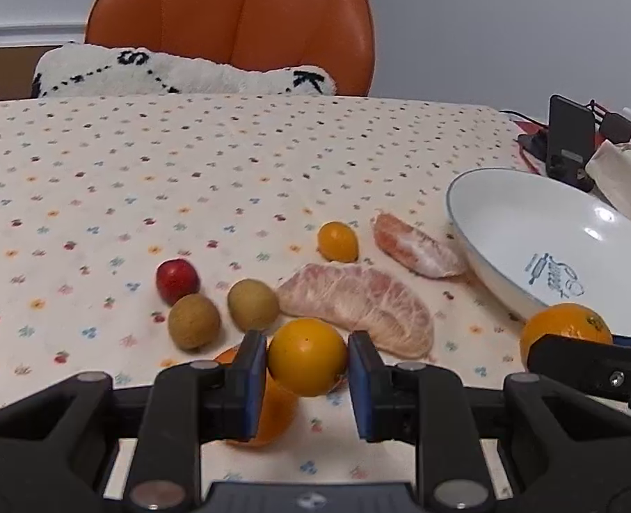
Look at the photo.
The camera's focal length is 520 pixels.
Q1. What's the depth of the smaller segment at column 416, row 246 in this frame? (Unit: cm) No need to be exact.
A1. Estimated at 33 centimeters.

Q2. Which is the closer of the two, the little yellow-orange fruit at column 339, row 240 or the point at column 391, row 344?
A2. That's the point at column 391, row 344.

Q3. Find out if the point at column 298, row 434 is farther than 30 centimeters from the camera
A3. Nope.

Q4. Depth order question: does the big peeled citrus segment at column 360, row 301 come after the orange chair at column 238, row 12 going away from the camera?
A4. Nope.

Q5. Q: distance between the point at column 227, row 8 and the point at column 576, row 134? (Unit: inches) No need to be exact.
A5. That's roughly 23 inches.

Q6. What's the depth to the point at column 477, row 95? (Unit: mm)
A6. 1350 millimeters or so.

